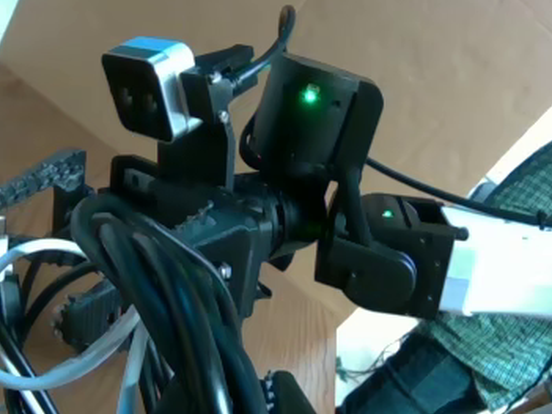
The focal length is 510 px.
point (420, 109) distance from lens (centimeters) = 85
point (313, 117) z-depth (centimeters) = 29
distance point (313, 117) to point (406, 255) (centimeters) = 10
